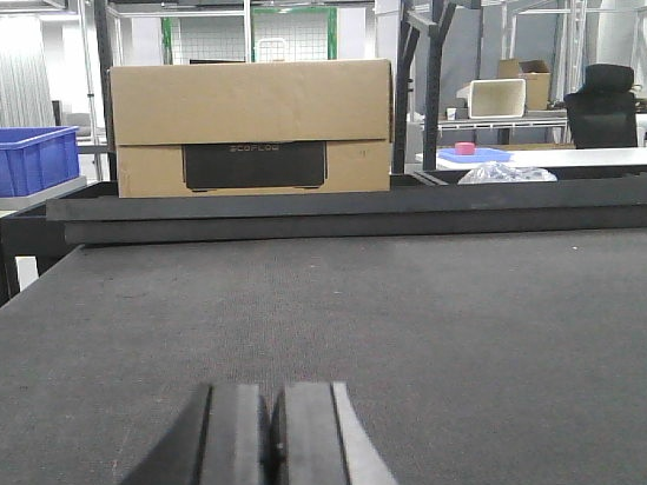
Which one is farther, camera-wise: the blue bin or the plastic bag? the plastic bag
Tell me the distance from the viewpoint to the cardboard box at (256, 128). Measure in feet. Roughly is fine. about 3 ft
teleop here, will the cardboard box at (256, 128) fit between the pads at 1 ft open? yes
